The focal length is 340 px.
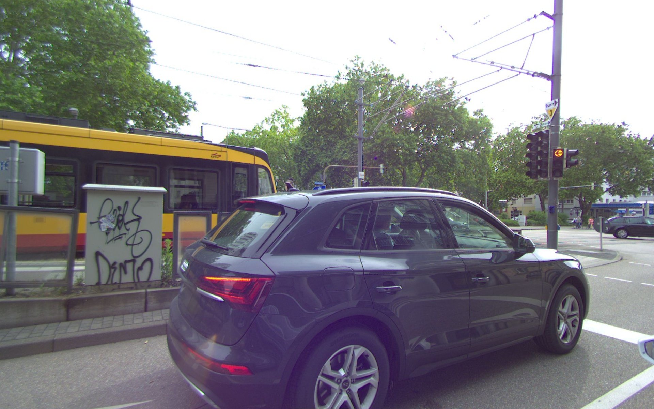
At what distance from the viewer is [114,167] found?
35.9 feet

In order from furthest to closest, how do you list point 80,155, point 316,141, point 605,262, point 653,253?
point 316,141, point 653,253, point 605,262, point 80,155

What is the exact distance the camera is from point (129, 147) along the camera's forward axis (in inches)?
360

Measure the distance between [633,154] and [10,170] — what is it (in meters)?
84.8

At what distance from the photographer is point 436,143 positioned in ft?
124

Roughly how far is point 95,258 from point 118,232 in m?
0.37

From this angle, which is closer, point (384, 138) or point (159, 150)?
point (159, 150)

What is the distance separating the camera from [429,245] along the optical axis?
280 centimetres

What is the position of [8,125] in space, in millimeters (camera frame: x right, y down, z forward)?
(-7557, -1828, 7883)

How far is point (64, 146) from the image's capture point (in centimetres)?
843

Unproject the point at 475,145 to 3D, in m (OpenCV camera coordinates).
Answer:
(19.11, -7.80, 43.91)

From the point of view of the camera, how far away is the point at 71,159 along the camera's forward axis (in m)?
8.45

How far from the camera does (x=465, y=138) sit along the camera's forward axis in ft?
145

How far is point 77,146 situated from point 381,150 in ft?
101

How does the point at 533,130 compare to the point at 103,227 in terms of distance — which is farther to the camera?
the point at 533,130

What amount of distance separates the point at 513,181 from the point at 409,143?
51.2m

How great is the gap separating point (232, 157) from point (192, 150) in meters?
1.17

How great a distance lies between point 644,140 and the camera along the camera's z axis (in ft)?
201

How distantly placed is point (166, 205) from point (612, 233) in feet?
88.9

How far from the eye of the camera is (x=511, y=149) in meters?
73.4

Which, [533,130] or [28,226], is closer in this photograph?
[28,226]

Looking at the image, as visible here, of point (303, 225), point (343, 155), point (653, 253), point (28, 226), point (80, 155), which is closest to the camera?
point (303, 225)

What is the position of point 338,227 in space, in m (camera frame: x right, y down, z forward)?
(0.07, 0.15, 2.51)
